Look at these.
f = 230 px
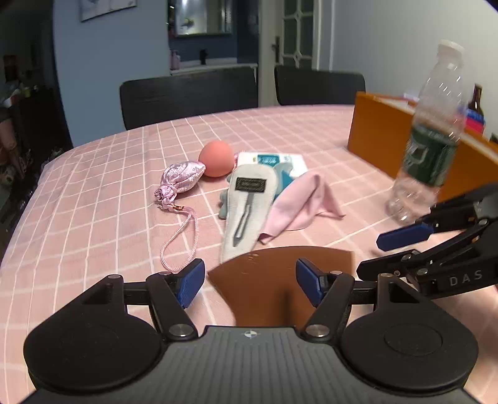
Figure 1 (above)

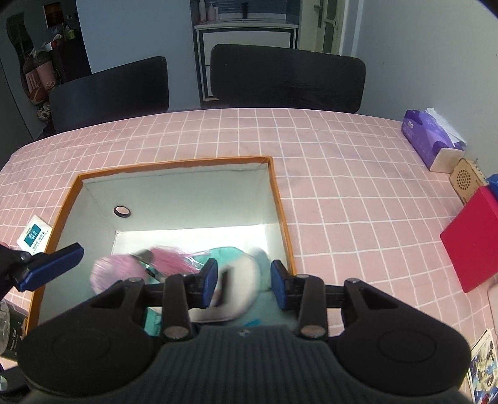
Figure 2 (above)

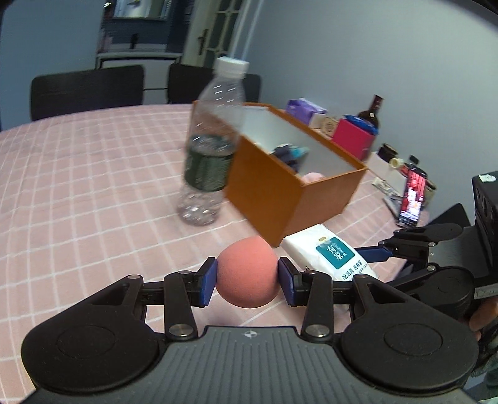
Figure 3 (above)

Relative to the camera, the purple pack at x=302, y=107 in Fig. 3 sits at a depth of 0.90 m.
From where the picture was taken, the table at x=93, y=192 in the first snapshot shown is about 0.31 m away.
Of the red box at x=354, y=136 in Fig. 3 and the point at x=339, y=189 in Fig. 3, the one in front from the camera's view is the point at x=339, y=189 in Fig. 3.
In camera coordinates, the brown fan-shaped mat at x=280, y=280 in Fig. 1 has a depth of 0.19 m.
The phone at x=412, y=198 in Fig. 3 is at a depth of 0.50 m.
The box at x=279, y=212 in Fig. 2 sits 0.19 m from the camera.
